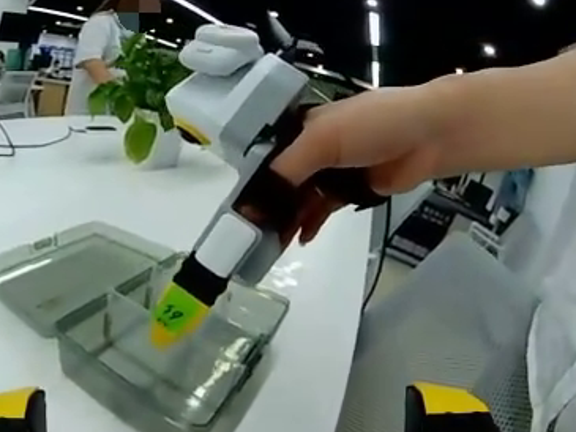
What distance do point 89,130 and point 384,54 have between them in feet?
16.901

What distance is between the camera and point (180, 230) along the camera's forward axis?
45.4cm

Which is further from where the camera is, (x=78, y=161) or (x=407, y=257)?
(x=407, y=257)

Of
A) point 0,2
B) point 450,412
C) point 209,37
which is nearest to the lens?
point 450,412

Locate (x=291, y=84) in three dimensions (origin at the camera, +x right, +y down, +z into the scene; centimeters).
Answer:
(0.4, -7.4, 17.8)

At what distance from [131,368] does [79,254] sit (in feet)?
0.442

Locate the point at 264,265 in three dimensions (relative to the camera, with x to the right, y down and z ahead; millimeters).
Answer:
(-13, 28, 186)

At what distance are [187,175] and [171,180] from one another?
69 mm

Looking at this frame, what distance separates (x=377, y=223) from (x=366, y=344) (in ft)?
3.291

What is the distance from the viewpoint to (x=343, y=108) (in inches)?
6.83

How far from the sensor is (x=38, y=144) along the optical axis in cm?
64.7

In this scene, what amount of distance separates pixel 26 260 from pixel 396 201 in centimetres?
125.6

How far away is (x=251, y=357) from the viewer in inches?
8.20

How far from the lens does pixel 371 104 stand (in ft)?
0.560

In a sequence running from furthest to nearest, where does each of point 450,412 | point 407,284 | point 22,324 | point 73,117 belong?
point 73,117, point 407,284, point 22,324, point 450,412

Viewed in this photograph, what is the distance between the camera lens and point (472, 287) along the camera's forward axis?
280 mm

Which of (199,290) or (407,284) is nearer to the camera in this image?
(199,290)

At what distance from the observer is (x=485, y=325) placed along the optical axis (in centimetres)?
23.0

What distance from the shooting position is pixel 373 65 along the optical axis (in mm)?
4991

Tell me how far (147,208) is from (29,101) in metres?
2.979

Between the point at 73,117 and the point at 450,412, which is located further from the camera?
the point at 73,117

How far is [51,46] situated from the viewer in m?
3.617

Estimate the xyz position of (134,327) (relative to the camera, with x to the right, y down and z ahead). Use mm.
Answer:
(-111, 82, 217)
